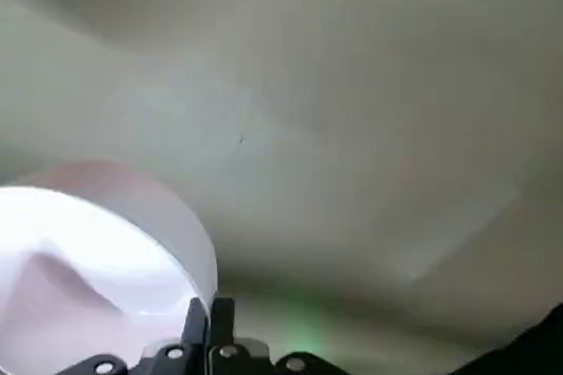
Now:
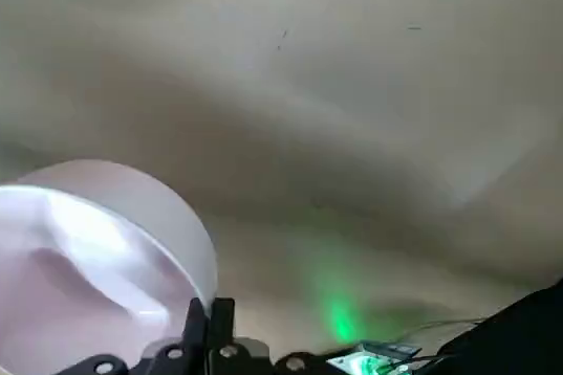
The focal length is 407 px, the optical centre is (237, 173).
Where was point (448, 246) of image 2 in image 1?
[403, 312]
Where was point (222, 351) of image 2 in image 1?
on the gripper
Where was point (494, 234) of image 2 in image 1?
[446, 301]
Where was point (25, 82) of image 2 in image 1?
[2, 174]
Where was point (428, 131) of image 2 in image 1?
[377, 217]
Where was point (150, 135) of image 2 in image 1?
hidden
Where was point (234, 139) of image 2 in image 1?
hidden
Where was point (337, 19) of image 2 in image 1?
[288, 129]
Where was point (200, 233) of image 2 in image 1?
moved
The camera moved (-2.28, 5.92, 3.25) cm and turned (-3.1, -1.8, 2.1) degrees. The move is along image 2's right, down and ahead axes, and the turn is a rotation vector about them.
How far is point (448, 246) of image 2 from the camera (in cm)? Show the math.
Same point in image 1: (403, 312)
Lens distortion: small
Corrected for the turn = (403, 312) rotated by (3.1, 1.8, -2.1) degrees = (420, 283)
Disparity in y = 283 - 246 = 37 px
Pixels from centre = 283 - 173 = 110 px
Depth = (focal length * move down - pixels from centre * move ahead) / disparity = (407 * 5.92 - 110 * 3.25) / 37 = (2409.44 - 357.5) / 37 = 2051.94 / 37 = 55.5 cm
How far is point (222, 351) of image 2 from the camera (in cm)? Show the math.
Same point in image 1: it moves with the camera, so can't triangulate
Depth: about 10.9 cm
